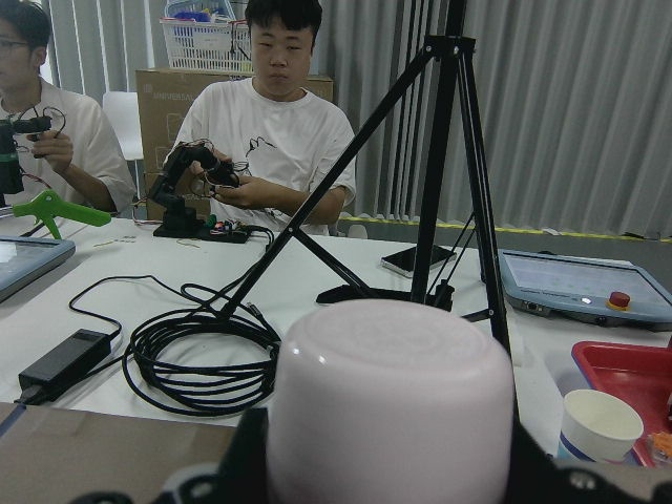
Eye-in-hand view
measured distance the surface at (x=309, y=246) to the surface at (x=206, y=365) (centimetres) = 21.2
the surface at (x=171, y=243)–the surface at (x=121, y=443) distance (centimetres) = 64.4
the surface at (x=309, y=246) vs the surface at (x=546, y=166) nearer = surface at (x=309, y=246)
distance camera to the surface at (x=513, y=133) (centimetres) = 317.2
measured depth of the surface at (x=171, y=243) (centimetres) = 101.5
the surface at (x=191, y=425) depth (from camera) (centimetres) = 44.2
sensor-to-surface at (x=121, y=443) distance (centimetres) = 41.8
